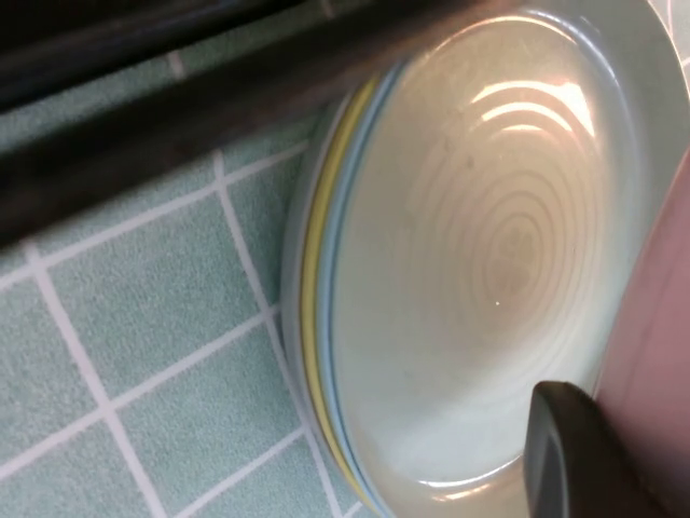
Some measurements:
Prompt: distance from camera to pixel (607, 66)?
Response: Around 238 mm.

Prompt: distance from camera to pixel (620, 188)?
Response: Around 265 mm.

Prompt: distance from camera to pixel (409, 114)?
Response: Around 190 mm.

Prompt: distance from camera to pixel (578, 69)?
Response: Around 235 mm.

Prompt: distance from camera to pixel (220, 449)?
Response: Around 182 mm.

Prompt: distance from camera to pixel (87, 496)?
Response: Around 160 mm.

